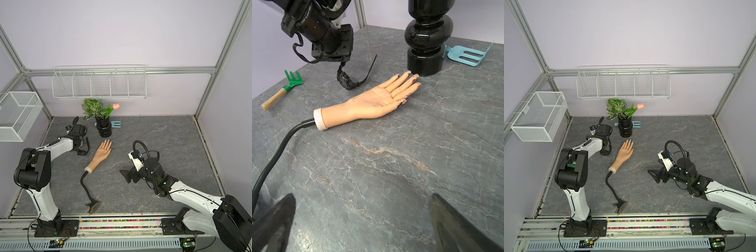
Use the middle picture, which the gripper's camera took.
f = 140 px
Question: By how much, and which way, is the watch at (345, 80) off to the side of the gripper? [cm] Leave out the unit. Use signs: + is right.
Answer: -4.2

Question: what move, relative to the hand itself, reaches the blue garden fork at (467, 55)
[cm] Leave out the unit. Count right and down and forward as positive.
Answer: (27.9, -6.9, 34.6)

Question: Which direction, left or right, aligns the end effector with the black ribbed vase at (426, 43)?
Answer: right

